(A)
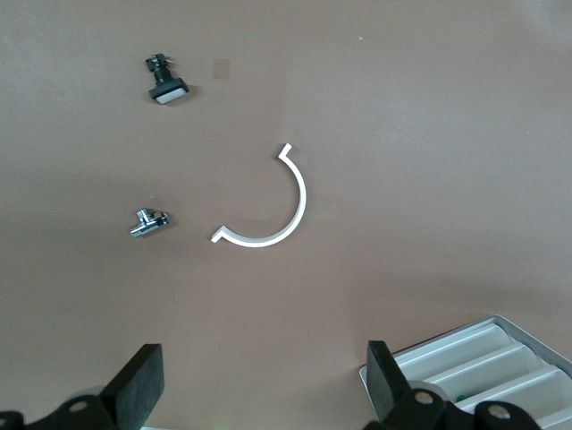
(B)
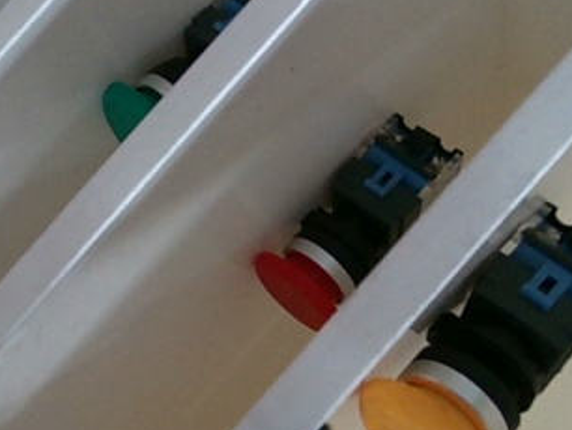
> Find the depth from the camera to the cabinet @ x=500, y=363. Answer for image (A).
55.4 centimetres
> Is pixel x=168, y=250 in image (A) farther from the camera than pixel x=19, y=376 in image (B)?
yes
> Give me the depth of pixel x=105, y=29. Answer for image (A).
49.3 centimetres
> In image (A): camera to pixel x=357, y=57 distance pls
53.1 centimetres
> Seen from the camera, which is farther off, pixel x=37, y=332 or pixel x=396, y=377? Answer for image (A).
pixel x=37, y=332
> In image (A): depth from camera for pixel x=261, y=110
53.5 centimetres
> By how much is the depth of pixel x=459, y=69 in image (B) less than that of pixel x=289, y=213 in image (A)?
30.8 centimetres
